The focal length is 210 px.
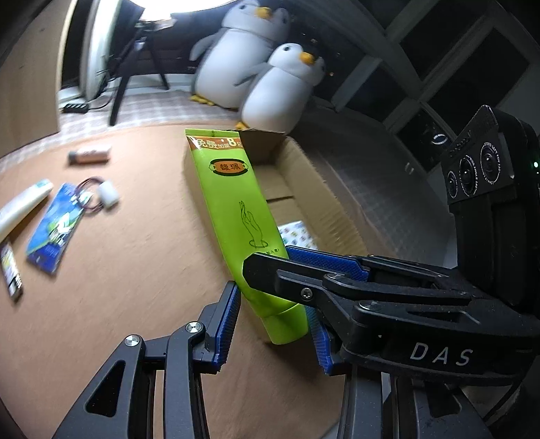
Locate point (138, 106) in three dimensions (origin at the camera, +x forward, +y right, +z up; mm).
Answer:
(325, -265, 232)

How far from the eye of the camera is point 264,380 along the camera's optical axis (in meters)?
0.18

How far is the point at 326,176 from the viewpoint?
1.471 feet

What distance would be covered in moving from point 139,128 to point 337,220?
359mm

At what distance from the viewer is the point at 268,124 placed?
377 mm

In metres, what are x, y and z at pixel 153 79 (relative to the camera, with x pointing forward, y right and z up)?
(0.370, -0.277, 0.337)

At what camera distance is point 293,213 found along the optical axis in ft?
1.08

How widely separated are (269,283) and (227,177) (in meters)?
0.07

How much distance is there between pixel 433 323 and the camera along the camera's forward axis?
3.9cm

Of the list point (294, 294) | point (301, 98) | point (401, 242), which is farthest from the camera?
point (401, 242)

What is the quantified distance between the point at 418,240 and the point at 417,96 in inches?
46.70

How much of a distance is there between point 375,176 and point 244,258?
623 millimetres

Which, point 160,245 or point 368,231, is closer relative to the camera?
point 160,245

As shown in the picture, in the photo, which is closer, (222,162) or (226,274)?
(222,162)

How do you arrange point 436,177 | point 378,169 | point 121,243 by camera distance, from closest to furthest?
point 121,243, point 378,169, point 436,177

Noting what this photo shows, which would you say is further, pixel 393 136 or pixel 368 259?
pixel 393 136

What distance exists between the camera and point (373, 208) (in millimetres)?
486

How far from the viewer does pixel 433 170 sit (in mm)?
1130

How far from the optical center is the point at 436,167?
1.10 metres

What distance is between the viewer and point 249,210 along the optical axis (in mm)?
128

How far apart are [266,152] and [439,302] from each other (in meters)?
0.33

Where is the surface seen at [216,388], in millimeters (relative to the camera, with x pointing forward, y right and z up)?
(155, -54, -164)

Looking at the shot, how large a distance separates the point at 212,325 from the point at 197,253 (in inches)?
6.47
